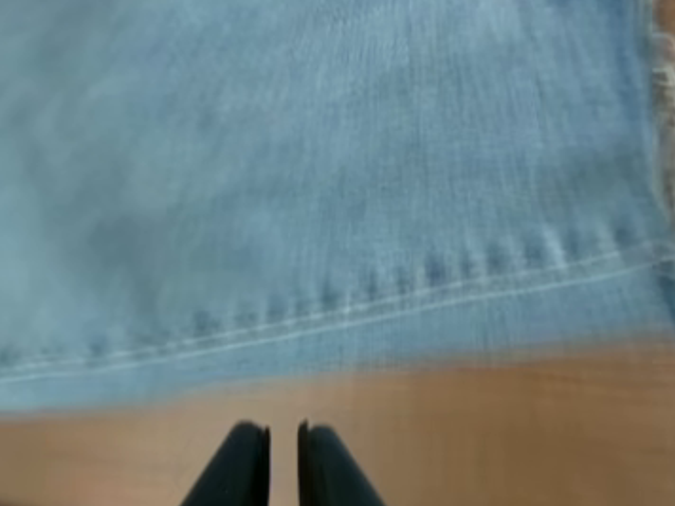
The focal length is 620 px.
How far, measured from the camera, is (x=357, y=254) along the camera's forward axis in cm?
18.0

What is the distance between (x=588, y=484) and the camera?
0.657ft

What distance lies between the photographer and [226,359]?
0.212 metres

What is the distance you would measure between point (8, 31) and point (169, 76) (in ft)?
0.175

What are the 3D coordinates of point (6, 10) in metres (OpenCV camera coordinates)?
(-0.096, -0.071, 0.167)

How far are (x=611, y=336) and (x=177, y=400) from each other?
0.148 m

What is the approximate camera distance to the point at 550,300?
6.80 inches

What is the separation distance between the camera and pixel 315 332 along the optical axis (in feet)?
0.647

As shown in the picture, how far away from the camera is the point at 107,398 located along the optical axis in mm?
239

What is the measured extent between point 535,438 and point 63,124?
0.573 ft

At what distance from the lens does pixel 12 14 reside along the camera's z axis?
0.168m

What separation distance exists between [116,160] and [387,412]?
119 millimetres

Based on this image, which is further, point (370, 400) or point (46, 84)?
point (370, 400)

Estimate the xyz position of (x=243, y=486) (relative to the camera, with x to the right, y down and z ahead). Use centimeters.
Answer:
(-1.1, 2.7, 7.1)

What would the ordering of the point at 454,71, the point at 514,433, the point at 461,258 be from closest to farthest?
1. the point at 454,71
2. the point at 461,258
3. the point at 514,433

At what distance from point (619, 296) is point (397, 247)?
59 millimetres

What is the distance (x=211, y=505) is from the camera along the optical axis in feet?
0.216

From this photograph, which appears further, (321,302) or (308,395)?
(308,395)

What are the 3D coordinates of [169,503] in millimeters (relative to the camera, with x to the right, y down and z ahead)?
(-72, 107, 261)

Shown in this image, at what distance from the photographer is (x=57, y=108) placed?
0.589 ft

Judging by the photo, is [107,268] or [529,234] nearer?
[529,234]

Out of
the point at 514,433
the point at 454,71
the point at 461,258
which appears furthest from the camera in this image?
the point at 514,433

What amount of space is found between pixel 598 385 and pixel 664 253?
0.045m
